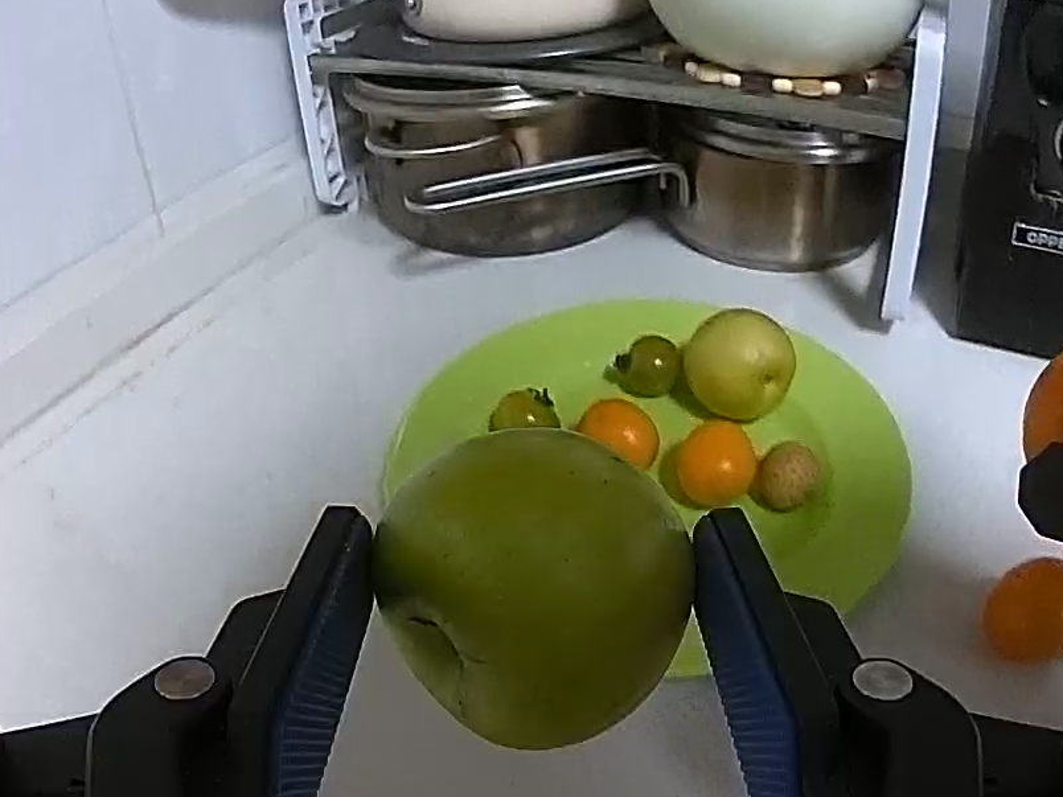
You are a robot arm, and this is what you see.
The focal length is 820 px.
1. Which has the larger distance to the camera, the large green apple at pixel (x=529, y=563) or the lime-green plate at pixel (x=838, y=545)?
lime-green plate
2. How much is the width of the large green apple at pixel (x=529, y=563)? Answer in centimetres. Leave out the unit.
4.4
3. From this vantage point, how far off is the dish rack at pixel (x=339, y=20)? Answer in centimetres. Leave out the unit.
52.0
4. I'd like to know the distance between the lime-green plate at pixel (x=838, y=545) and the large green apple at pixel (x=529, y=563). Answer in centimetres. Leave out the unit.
23.1
